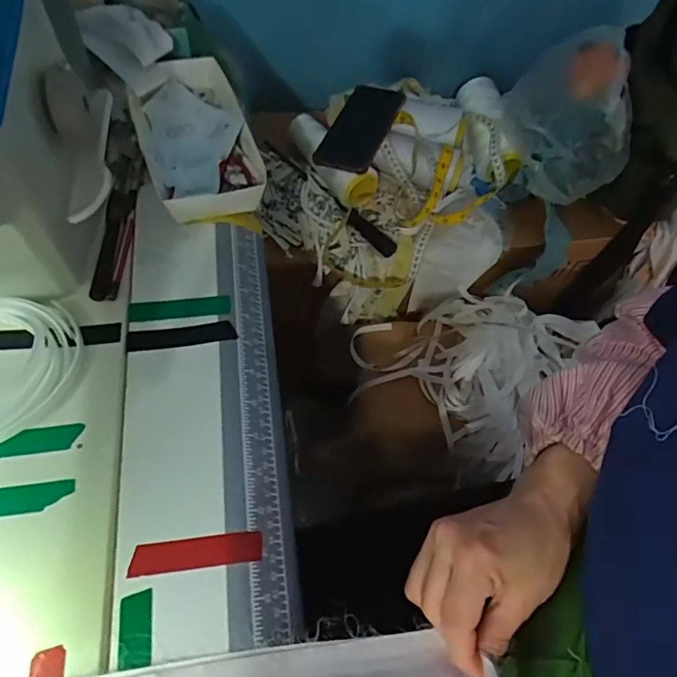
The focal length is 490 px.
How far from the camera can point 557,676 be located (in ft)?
0.97

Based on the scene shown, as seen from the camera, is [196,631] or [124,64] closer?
[196,631]

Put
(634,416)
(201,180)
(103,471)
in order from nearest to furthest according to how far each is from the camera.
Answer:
(634,416) → (103,471) → (201,180)

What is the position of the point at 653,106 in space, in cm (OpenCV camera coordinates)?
(39.7, -29.3, 62.0)

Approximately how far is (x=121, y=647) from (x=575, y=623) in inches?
10.38

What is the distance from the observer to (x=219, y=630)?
274 millimetres

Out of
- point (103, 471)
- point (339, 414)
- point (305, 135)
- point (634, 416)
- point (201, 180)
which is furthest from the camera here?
point (339, 414)

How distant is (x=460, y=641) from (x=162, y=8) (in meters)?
0.65

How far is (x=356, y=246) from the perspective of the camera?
65.2 cm

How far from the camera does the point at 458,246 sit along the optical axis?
2.230ft

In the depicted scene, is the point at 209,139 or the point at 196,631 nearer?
the point at 196,631

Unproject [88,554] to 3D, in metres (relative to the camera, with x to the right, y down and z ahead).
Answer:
(-0.148, 0.128, 0.291)

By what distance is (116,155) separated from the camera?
0.46 metres

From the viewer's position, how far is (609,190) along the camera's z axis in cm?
66.0

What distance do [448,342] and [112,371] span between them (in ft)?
1.56

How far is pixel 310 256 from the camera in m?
0.65

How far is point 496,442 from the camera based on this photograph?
657 millimetres

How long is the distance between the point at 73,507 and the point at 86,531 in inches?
0.72

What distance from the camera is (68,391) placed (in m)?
0.34

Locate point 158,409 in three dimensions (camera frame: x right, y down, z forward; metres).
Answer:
(-0.123, 0.048, 0.336)

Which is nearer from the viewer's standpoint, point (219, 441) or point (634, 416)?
point (634, 416)

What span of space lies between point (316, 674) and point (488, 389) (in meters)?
0.45

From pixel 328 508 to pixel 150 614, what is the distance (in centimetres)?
75.4
